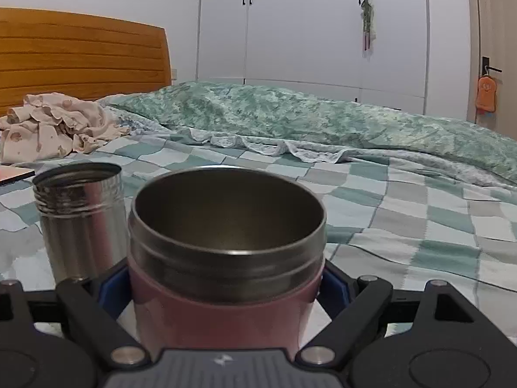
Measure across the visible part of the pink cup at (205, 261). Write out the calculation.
True size ≈ 6.5 cm
Edges: (128, 261), (322, 262)
Size in the image = √((322 − 128)² + (262 − 261)²) = 194 px
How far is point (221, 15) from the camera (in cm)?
231.6
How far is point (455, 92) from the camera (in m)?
1.62
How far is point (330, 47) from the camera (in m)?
1.97
